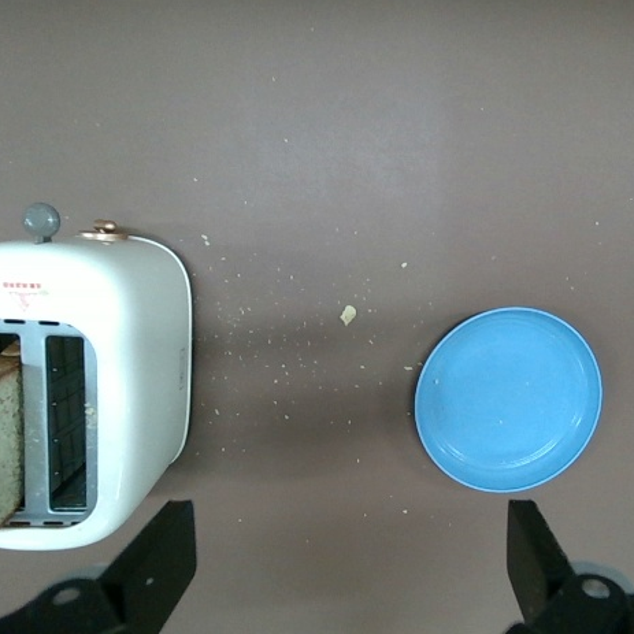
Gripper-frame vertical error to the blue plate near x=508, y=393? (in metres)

down by 0.061m

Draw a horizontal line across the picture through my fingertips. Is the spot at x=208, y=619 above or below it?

below

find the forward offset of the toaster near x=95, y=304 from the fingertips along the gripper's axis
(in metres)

0.197m

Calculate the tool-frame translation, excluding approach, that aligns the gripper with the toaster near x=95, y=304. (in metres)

left by 0.187m, then up by 0.049m

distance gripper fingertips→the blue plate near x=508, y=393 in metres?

0.423m

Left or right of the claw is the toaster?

left

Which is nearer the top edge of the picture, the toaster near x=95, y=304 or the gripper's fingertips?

the toaster near x=95, y=304

